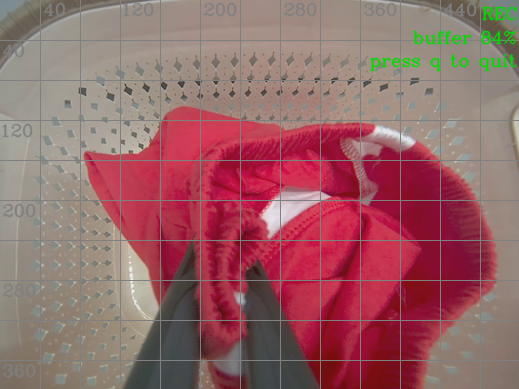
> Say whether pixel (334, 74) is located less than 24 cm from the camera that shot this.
yes
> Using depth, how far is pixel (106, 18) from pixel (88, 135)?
The distance is about 7.8 cm.
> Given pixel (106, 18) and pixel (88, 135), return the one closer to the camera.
Closer: pixel (106, 18)
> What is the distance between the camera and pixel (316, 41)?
Roughly 17.0 cm from the viewpoint.
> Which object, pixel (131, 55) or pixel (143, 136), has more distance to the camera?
Probably pixel (143, 136).
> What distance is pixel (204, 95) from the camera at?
Close to 19.2 cm.
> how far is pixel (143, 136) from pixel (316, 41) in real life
Estimated: 14.1 cm.
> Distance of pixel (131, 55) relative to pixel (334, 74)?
Looks like 13.3 cm.
